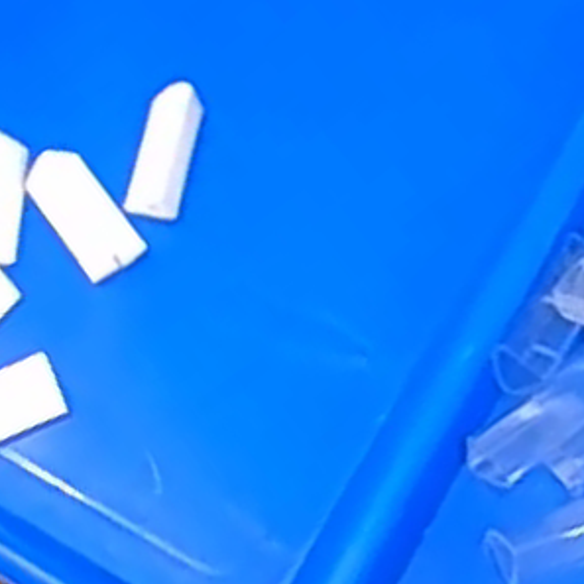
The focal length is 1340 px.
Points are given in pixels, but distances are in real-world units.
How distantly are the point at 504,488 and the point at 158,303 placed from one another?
0.124 meters

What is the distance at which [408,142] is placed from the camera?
495mm

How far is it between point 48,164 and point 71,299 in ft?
0.155

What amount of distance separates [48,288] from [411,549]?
0.143 m

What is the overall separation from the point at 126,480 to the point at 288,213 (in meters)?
0.113

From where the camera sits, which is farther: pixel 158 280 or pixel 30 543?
pixel 158 280

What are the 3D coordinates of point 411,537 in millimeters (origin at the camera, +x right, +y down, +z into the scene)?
(36, 74, 408)

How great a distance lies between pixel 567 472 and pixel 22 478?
0.543 feet

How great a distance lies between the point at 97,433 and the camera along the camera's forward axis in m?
0.417

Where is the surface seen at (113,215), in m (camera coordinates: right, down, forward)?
(-0.060, -0.026, 0.445)

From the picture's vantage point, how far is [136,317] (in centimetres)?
43.6

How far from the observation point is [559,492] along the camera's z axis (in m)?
0.412

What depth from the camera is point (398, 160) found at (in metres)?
0.492

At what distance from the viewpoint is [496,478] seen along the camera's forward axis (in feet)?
1.359

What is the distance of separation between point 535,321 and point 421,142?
9.9 centimetres

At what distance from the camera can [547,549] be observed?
1.334 feet

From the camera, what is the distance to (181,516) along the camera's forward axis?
15.93 inches

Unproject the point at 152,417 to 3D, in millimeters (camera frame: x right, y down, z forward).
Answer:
(-44, 39, 420)

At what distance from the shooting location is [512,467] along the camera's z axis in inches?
16.32
